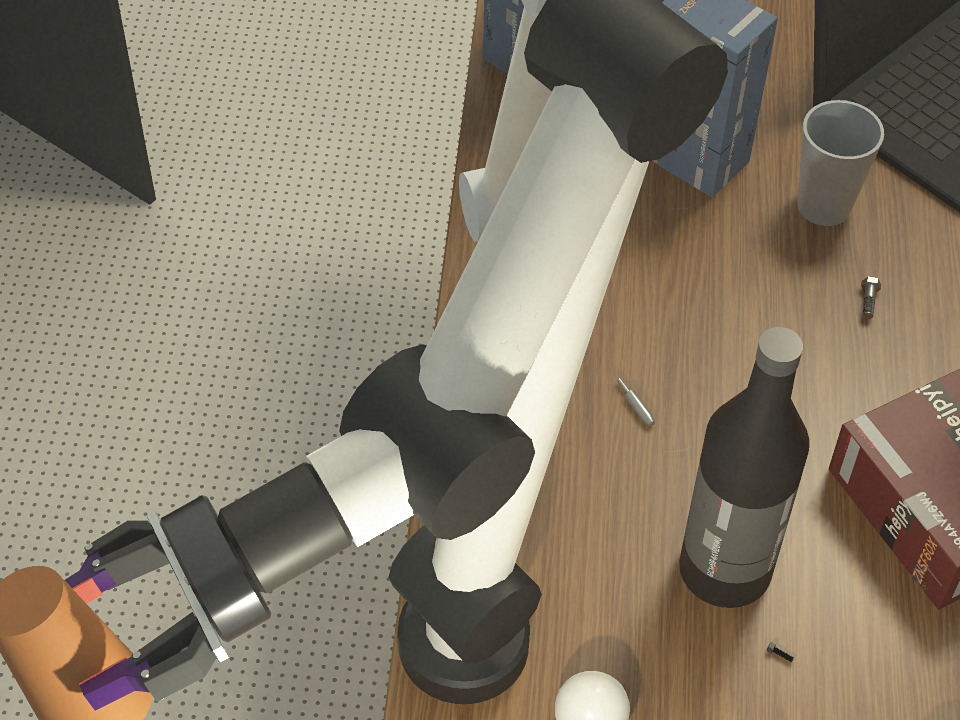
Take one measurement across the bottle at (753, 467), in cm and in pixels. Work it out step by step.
Real span ≈ 7.4 cm
Opposite edges: (700, 456), (800, 477)
Span in pixels = √((800 − 700)² + (477 − 456)²) = 102 px
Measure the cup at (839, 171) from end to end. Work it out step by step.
Real span ≈ 11.5 cm
Opposite edges: (836, 224), (845, 101)
Span in pixels = √((845 − 836)² + (224 − 101)²) = 123 px
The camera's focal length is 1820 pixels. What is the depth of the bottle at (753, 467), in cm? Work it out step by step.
Distance = focal length × real span / span in pixels = 1820 × 7.4 / 102 = 132.0 cm
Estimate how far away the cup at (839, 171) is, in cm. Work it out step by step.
Distance = focal length × real span / span in pixels = 1820 × 11.5 / 123 = 170.2 cm
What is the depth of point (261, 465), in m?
2.481
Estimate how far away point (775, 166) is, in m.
1.743
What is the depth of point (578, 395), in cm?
157.9
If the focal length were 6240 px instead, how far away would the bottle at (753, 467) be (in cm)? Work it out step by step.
Distance = focal length × real span / span in pixels = 6240 × 7.4 / 102 = 452.7 cm
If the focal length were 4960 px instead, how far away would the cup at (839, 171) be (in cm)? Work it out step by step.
Distance = focal length × real span / span in pixels = 4960 × 11.5 / 123 = 463.7 cm
